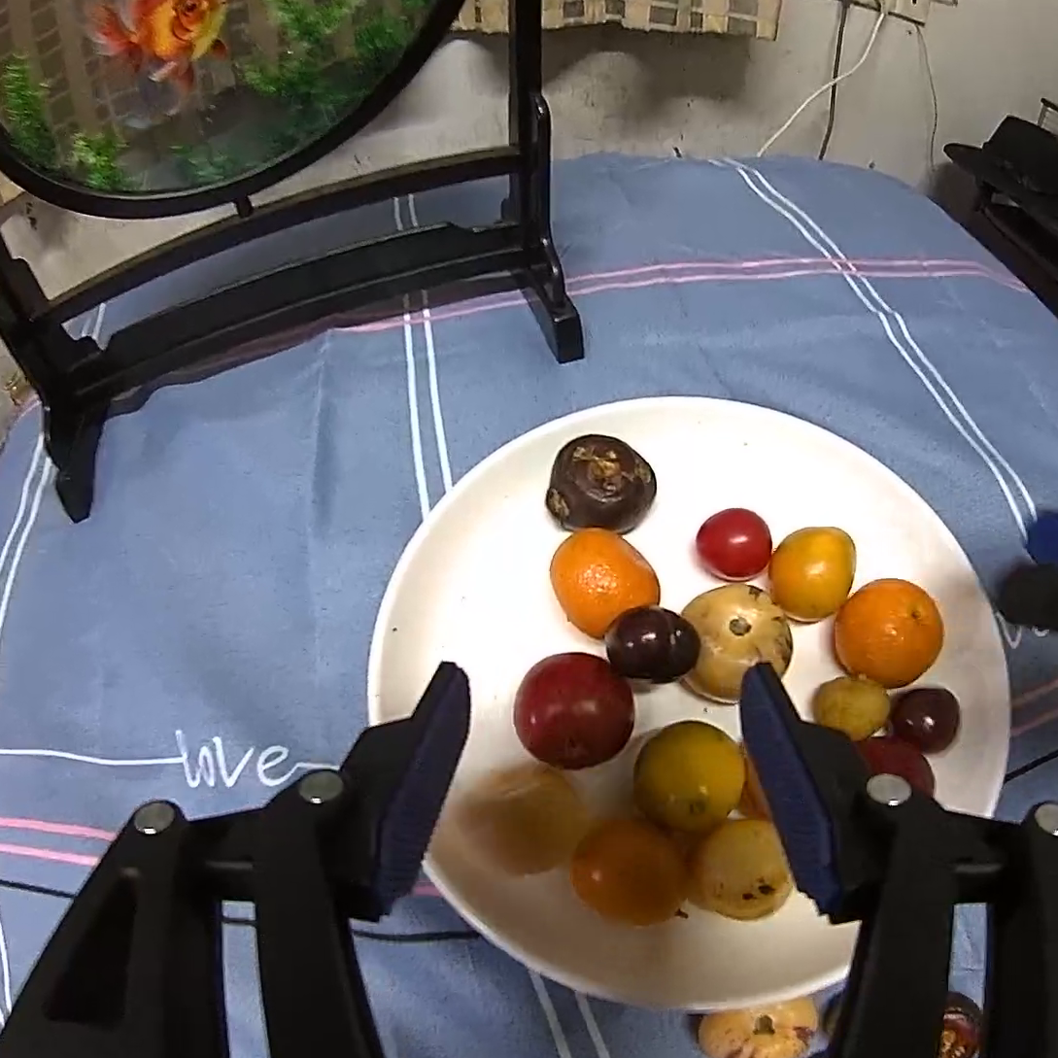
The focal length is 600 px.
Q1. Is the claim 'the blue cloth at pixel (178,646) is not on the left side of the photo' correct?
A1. No.

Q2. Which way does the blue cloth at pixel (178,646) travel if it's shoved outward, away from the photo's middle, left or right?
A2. Left.

